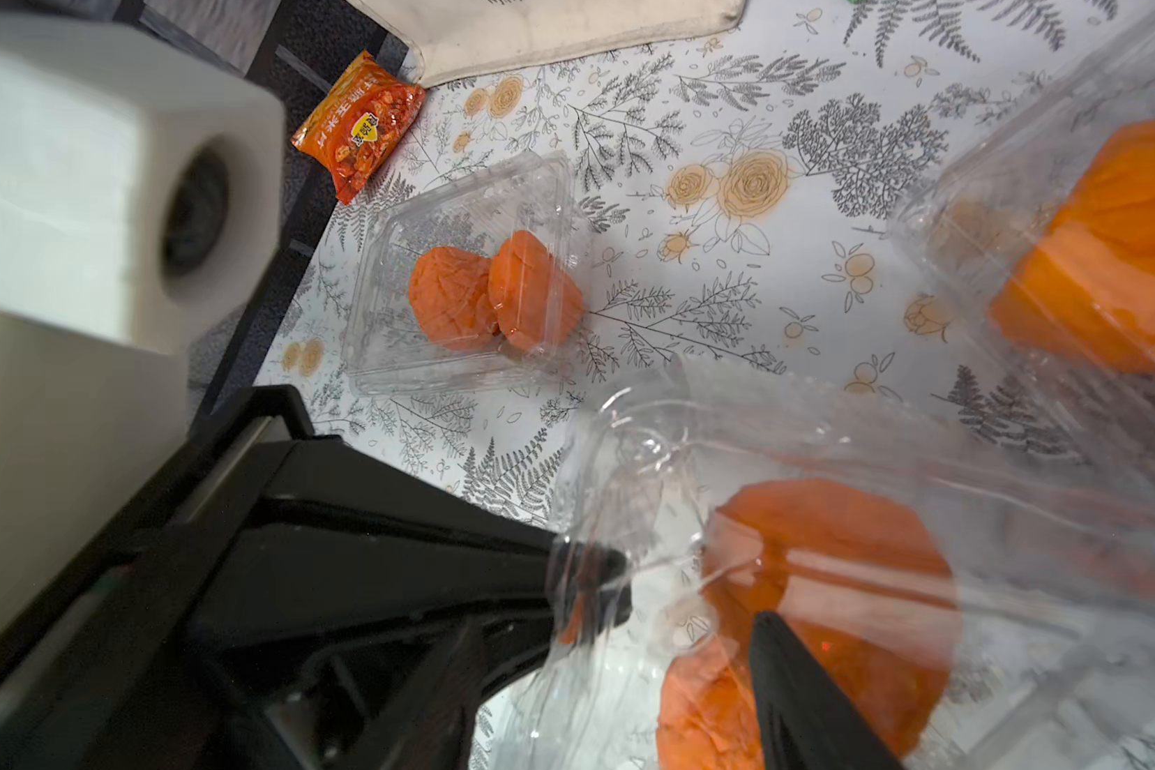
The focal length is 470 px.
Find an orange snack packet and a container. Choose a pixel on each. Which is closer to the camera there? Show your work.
Orange snack packet: at (363, 116), depth: about 46.5 cm
Container: at (471, 215), depth: about 38.1 cm
Comparison: 38.1 < 46.5
Closer: container
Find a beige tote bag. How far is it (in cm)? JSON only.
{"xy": [485, 11], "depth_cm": 39.8}
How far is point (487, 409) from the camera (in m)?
0.332
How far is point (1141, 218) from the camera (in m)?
0.139
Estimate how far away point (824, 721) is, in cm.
6.8
